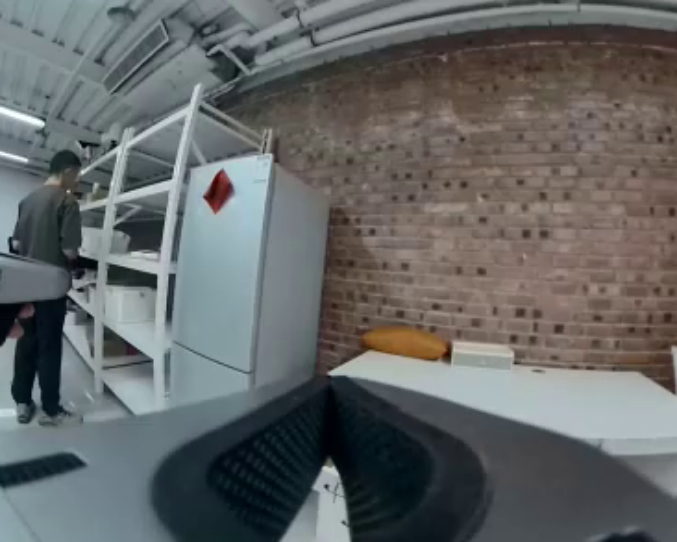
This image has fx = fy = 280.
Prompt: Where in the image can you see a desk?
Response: (x=552, y=400)

